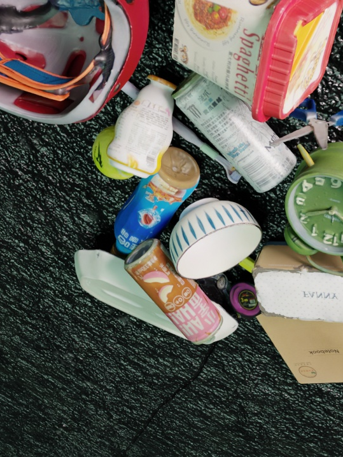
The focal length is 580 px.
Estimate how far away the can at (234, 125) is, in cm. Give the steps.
Endpoints: (187, 77), (282, 180)
True size: about 15.2 cm
Size in the image = sqrt((282 - 187)^2 + (180 - 77)^2) = 140 px
Depth = focal length * true size / size in the image = 580 * 15.2 / 140 = 63.0 cm
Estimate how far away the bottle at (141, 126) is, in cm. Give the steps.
Endpoints: (162, 78), (127, 172)
True size: about 11.1 cm
Size in the image = sqrt((162 - 127)^2 + (172 - 78)^2) = 100 px
Depth = focal length * true size / size in the image = 580 * 11.1 / 100 = 64.4 cm
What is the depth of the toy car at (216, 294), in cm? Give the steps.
Endpoints: (207, 277), (239, 317)
True size: about 7.4 cm
Size in the image = sqrt((239 - 207)^2 + (317 - 277)^2) = 51 px
Depth = focal length * true size / size in the image = 580 * 7.4 / 51 = 84.2 cm
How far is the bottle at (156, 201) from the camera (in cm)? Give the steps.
Endpoints: (190, 155), (114, 253)
True size: about 16.4 cm
Size in the image = sqrt((190 - 114)^2 + (253 - 155)^2) = 124 px
Depth = focal length * true size / size in the image = 580 * 16.4 / 124 = 76.7 cm
